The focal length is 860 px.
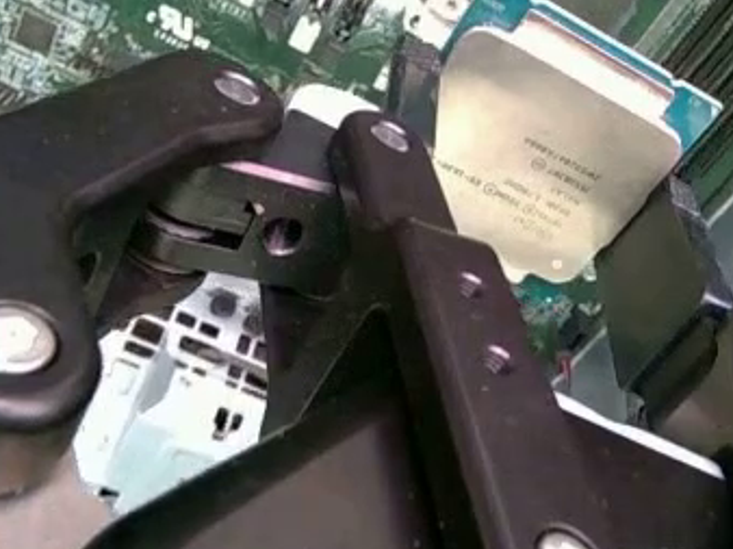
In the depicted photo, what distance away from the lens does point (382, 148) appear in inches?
4.21

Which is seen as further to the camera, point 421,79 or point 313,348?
point 421,79

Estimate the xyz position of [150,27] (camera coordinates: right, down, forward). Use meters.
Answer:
(-0.068, -0.078, 0.273)

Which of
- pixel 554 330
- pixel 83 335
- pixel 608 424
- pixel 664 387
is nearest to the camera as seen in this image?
pixel 83 335

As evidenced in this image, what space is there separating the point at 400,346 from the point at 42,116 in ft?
0.136

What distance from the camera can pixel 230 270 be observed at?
0.357 ft

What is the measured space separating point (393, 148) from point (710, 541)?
0.189 feet

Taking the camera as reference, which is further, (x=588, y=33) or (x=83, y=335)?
(x=588, y=33)

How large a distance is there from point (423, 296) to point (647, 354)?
6.3 centimetres

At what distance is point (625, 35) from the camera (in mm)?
253

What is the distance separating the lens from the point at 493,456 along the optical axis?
67 mm

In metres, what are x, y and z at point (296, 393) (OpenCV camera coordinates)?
(-0.008, 0.014, 0.102)

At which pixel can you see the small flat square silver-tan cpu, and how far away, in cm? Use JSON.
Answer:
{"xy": [556, 161], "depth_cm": 14.4}

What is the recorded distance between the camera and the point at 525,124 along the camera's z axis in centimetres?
14.1

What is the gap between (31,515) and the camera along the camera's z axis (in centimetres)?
6.6

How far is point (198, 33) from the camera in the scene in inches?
10.73

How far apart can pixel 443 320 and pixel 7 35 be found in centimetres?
24.9

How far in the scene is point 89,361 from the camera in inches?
2.64
